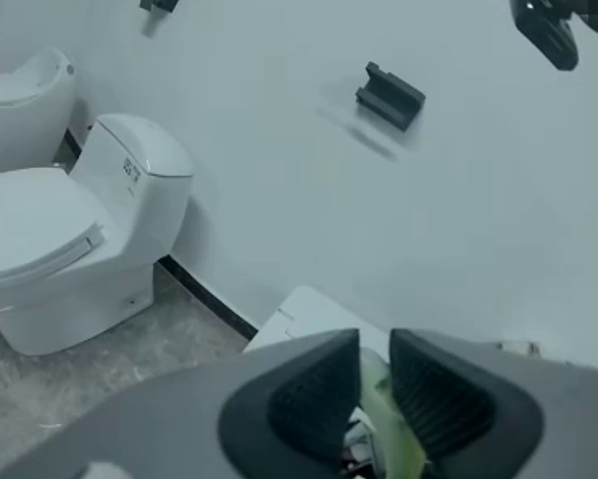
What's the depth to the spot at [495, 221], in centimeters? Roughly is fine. 54 centimeters
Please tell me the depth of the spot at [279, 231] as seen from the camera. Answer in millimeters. 839 millimeters
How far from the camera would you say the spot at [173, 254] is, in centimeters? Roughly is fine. 112 centimeters
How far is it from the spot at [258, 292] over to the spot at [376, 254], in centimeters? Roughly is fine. 49 centimeters
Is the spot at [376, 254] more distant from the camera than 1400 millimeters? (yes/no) no
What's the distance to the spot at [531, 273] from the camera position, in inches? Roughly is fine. 21 inches
